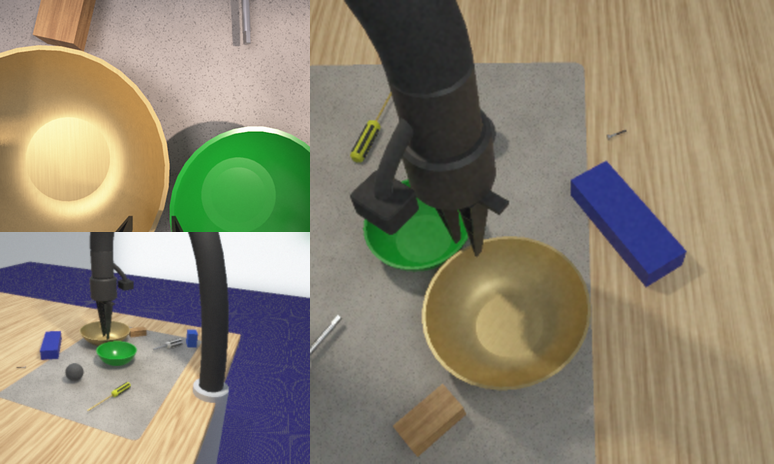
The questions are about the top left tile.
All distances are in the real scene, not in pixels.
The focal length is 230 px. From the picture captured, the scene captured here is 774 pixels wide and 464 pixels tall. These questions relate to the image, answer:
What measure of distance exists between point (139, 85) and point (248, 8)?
11.0cm

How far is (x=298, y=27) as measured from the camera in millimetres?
192

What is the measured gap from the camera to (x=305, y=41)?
192 millimetres

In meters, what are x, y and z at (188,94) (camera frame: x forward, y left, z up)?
(0.195, -0.029, 0.019)

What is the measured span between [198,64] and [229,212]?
0.128m

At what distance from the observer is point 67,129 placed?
0.638 ft

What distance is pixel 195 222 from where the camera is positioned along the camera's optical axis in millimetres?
182

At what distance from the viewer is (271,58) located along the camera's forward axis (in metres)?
0.193

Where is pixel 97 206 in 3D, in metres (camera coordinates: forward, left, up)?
(0.192, 0.047, -0.074)

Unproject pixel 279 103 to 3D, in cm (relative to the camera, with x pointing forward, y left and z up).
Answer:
(19.3, -10.9, 1.1)

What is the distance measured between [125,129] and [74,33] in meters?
0.084

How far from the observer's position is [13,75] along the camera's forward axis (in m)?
0.170

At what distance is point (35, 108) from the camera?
0.191 m

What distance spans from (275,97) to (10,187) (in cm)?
23.4

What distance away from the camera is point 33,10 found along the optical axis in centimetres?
19.9

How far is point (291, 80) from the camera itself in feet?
0.630
